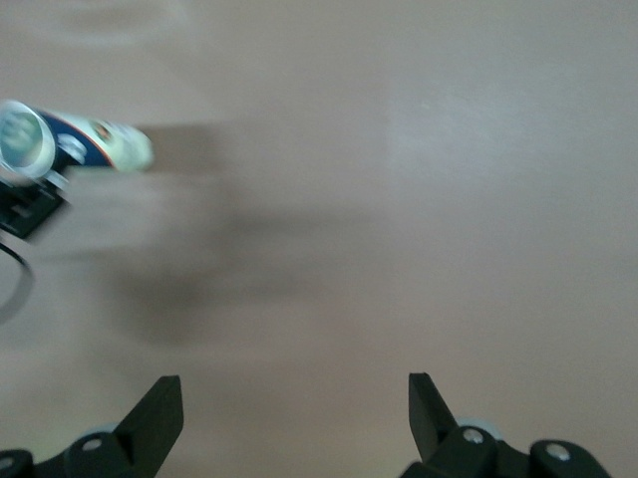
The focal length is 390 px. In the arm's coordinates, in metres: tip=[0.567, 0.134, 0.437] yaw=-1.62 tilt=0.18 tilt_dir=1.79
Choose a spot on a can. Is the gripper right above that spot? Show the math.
Can: pixel (75, 144)
Going straight down, the gripper lands at: (359, 233)
Offset right in the picture ≈ -0.326 m
Offset up in the picture ≈ 0.128 m
Picture right, in the arm's axes = (cos(yaw), sin(yaw)) = (cos(-1.62), sin(-1.62)) = (-0.049, -0.999)
Picture up, in the arm's axes = (-sin(yaw), cos(yaw)) = (0.999, -0.049)
Move = offset right · picture right + offset up · picture up = -0.326 · (-0.049, -0.999) + 0.128 · (0.999, -0.049) = (0.144, 0.319) m
New position = tip + move = (0.567, 0.134) + (0.144, 0.319) = (0.711, 0.453) m
Length of the move = √(0.144² + 0.319²) = 0.350 m
Lined up (within 0.02 m)? 0.350 ≥ 0.02, so no
